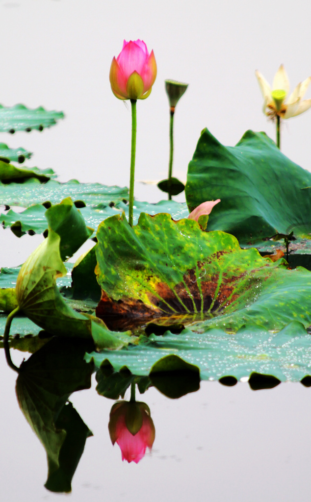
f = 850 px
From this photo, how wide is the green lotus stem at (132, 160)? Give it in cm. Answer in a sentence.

The estimated width of the green lotus stem at (132, 160) is 0.8 centimetres.

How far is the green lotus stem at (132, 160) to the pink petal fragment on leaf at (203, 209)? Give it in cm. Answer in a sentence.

As the crow flies, the green lotus stem at (132, 160) to the pink petal fragment on leaf at (203, 209) is 16.3 centimetres.

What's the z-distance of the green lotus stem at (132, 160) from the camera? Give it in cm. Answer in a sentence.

The green lotus stem at (132, 160) is at a depth of 161.0 centimetres.

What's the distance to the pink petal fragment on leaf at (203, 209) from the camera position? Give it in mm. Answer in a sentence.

The depth of the pink petal fragment on leaf at (203, 209) is 1595 millimetres.

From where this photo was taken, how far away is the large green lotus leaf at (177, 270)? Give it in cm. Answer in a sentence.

Along the camera's viewing axis, the large green lotus leaf at (177, 270) is 144.4 centimetres out.

